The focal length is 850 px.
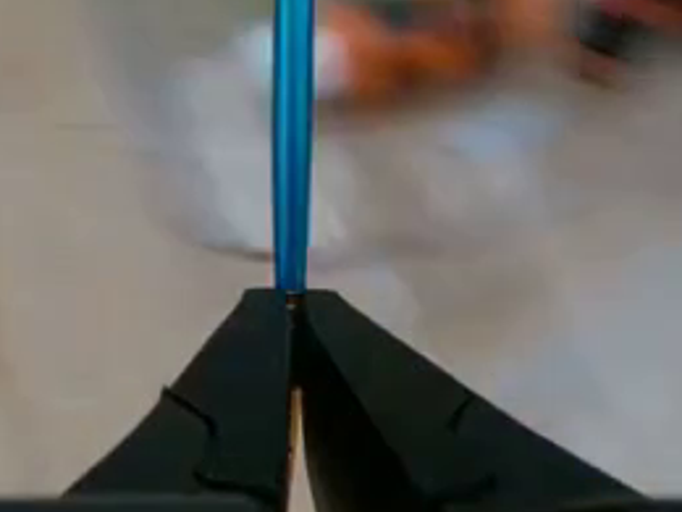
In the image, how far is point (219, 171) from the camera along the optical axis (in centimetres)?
31.9

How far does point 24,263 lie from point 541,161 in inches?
7.62

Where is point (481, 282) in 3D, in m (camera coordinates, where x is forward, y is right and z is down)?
(0.303, 0.046, 0.008)

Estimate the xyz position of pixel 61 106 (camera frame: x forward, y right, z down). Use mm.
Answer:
(331, -115, -61)

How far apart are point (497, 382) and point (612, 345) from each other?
3.9cm

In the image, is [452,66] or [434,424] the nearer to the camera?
[434,424]

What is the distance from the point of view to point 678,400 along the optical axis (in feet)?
0.94

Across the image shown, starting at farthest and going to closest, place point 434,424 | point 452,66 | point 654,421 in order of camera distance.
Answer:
1. point 452,66
2. point 654,421
3. point 434,424

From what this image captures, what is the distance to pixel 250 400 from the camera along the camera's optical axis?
0.07 m

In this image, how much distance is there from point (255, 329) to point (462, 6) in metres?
0.24

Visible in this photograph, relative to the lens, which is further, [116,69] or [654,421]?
[116,69]

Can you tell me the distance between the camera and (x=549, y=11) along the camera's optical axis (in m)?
0.32

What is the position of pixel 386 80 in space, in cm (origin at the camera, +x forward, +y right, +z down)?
(31.0, 1.5, -6.4)

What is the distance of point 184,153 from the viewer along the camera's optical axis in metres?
0.32

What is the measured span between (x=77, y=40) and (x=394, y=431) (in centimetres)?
31.4

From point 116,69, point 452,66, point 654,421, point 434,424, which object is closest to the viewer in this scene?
point 434,424

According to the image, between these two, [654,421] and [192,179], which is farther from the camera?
[192,179]

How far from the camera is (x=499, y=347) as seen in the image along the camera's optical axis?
294mm

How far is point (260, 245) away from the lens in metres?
0.31

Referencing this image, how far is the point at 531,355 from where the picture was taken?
0.29m

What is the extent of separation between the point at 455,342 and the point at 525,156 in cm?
7.6

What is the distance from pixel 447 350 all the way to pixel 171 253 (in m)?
0.10

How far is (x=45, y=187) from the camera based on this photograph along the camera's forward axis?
12.45 inches
